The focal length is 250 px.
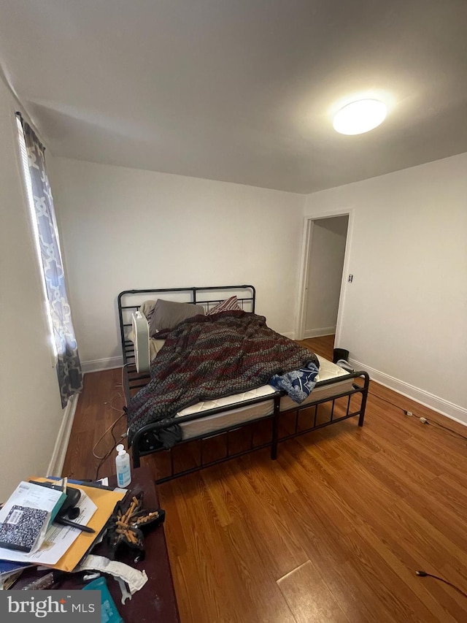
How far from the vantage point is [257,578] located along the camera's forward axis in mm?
1211

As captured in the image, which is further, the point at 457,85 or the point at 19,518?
the point at 457,85

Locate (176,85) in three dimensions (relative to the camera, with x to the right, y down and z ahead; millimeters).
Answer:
(-324, -1291, 1430)

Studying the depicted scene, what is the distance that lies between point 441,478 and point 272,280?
299 centimetres

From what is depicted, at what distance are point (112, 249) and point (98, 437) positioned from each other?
2.05 metres

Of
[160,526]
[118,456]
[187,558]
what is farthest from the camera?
[187,558]

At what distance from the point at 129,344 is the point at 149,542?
2.73 metres

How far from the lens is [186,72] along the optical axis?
1326mm

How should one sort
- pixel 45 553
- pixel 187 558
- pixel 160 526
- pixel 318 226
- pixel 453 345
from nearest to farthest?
pixel 45 553 → pixel 160 526 → pixel 187 558 → pixel 453 345 → pixel 318 226

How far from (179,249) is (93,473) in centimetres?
254

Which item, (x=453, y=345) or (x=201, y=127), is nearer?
(x=201, y=127)

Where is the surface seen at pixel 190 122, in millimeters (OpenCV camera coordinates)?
(-316, -1377, 1820)

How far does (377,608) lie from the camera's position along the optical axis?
44.2 inches

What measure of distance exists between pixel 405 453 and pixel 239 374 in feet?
4.80

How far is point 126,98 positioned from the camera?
1569 mm

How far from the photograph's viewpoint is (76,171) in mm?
2711

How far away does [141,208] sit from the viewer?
10.0ft

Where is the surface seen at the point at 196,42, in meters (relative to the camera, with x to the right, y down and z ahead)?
(-0.17, -1.23, 1.14)

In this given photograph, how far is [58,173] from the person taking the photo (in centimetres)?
265

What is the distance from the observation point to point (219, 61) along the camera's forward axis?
1247mm

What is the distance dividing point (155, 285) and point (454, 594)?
3418 millimetres

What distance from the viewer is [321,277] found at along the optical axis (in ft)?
14.4

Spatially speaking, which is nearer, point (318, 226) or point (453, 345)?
point (453, 345)
